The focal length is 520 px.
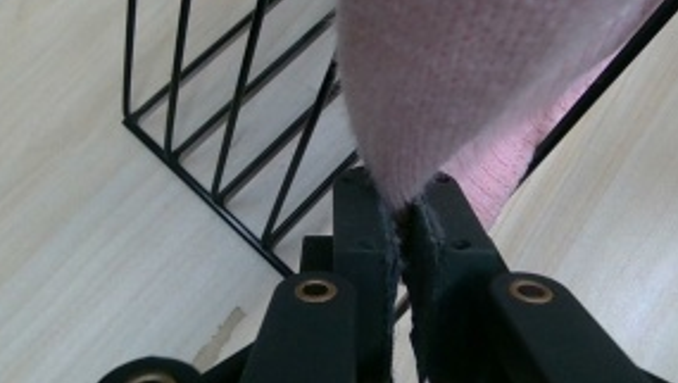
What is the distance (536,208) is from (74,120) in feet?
0.77

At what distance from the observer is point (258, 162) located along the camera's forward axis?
25.1 centimetres

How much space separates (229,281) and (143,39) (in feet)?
0.47

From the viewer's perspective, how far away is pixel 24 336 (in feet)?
0.74

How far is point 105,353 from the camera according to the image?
224 mm

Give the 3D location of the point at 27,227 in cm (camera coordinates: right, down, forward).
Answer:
(-14.6, 1.7, 24.3)

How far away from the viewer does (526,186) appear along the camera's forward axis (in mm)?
250

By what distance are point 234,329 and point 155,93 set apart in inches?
4.90

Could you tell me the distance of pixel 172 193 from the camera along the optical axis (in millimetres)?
247

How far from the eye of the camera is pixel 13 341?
22.6cm

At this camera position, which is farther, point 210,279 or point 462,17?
point 210,279

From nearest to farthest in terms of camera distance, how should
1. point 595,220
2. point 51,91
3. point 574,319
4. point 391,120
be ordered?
point 574,319 < point 391,120 < point 595,220 < point 51,91

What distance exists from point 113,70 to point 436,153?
233 millimetres

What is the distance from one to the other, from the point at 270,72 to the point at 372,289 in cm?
20.5

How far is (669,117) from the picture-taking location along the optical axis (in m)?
0.26

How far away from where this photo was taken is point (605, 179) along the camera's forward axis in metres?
0.25

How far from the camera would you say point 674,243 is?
242 millimetres

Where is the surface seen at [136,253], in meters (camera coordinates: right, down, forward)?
(-0.092, 0.028, 0.238)

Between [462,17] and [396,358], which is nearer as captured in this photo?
[462,17]

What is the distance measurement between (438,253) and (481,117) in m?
0.02

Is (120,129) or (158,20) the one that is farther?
(158,20)

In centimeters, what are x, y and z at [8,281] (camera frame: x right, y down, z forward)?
(-14.9, 4.1, 23.5)

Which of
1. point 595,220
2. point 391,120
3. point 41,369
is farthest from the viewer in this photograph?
point 595,220
